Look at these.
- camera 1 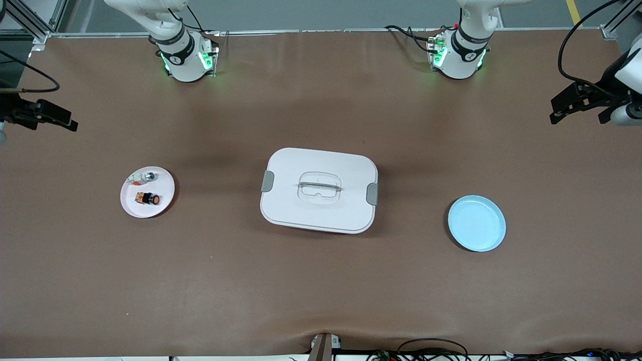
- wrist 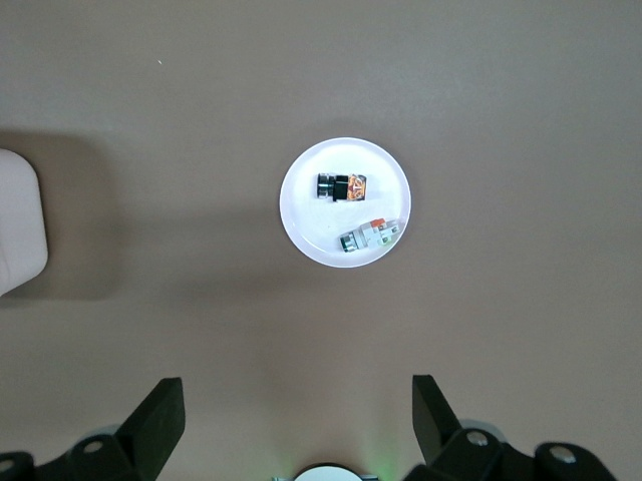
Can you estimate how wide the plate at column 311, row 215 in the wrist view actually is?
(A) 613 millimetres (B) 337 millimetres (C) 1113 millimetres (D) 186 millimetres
(D)

